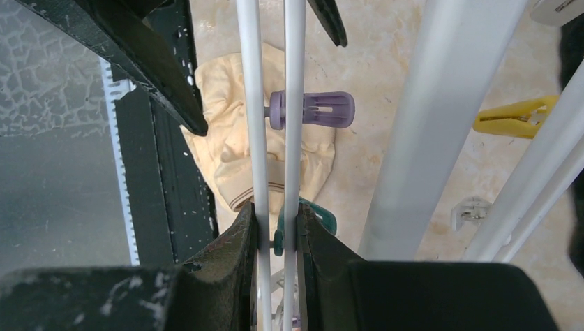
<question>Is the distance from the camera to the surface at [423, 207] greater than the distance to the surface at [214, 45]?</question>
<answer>no</answer>
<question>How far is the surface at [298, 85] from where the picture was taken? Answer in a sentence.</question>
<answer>The range from the camera to the surface at [298, 85] is 9 centimeters.</answer>
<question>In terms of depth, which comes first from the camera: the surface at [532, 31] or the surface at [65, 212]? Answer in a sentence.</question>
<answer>In the comparison between the surface at [532, 31] and the surface at [65, 212], the closer to the camera is the surface at [532, 31].</answer>
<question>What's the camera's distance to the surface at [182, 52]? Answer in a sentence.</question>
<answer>The surface at [182, 52] has a depth from the camera of 39 centimeters.</answer>
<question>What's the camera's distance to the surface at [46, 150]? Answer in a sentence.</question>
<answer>The distance from the camera to the surface at [46, 150] is 42 centimeters.</answer>
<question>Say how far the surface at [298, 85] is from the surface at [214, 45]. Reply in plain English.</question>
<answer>Straight-line distance, the surface at [298, 85] to the surface at [214, 45]: 33 centimeters.</answer>
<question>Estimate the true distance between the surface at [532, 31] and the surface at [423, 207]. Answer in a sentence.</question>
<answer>The surface at [532, 31] and the surface at [423, 207] sit about 33 centimeters from each other.</answer>
